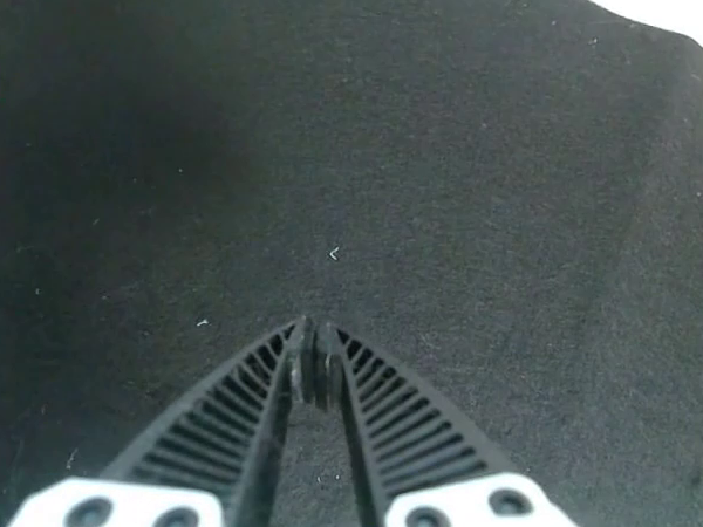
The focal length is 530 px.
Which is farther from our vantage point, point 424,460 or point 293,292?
point 293,292

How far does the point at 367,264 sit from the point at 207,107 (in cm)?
10.4

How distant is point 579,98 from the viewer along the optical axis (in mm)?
281

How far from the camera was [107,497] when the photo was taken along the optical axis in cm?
7.8

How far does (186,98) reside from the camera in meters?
0.245

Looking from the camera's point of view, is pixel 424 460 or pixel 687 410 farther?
pixel 687 410

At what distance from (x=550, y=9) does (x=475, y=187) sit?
116 millimetres

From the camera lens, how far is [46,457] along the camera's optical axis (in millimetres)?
211

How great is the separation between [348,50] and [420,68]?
1.47 inches

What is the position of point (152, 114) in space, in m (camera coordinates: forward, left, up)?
(0.240, 0.090, 0.068)

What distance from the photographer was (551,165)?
0.887 ft

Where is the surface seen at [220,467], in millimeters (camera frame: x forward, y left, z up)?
(90, 22, -35)

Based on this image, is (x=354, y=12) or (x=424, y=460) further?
(x=354, y=12)

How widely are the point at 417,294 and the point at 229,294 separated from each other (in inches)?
3.37

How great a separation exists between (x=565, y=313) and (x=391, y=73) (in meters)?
0.147

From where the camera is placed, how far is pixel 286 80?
0.255m

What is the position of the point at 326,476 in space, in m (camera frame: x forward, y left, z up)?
(0.227, 0.011, -0.091)

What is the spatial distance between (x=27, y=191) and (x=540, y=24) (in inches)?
10.49

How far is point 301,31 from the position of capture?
0.262 metres

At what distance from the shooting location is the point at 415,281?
0.808 ft

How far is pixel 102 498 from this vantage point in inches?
3.07
